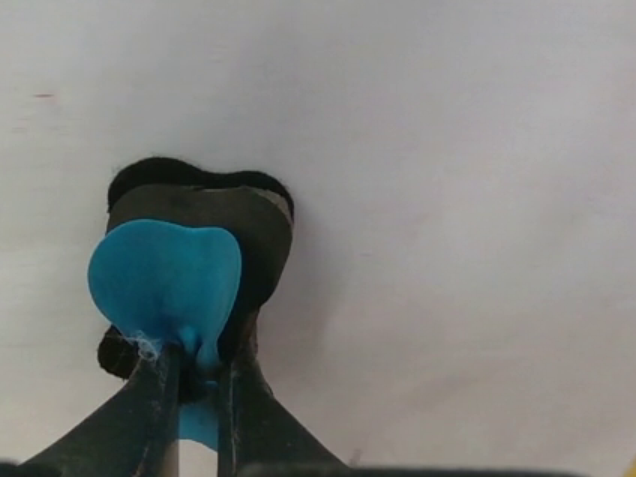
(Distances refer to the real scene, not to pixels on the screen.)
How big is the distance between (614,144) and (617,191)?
0.01 metres

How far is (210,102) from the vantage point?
123 millimetres

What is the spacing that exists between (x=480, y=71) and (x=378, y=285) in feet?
0.18

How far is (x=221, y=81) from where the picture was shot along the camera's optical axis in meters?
0.12

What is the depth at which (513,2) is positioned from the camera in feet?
0.40

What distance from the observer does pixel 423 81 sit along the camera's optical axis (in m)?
0.13

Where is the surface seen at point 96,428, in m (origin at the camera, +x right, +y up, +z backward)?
(-0.031, -0.027, -0.087)

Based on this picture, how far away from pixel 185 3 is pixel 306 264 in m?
0.07

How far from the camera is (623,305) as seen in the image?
0.583 feet

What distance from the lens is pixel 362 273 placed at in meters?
0.16

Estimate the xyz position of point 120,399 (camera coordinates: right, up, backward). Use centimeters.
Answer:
(-3.1, -2.6, -9.8)

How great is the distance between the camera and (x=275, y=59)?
0.393 ft

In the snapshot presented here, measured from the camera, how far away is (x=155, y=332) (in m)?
0.11

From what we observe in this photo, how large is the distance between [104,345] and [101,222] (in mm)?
30

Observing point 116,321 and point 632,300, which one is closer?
point 116,321

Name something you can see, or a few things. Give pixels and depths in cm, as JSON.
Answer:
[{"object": "blue eraser", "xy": [164, 281], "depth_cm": 11.1}]

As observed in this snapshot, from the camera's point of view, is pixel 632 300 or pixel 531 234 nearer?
pixel 531 234

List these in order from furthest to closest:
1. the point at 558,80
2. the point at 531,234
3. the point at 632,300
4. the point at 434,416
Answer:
the point at 434,416 → the point at 632,300 → the point at 531,234 → the point at 558,80
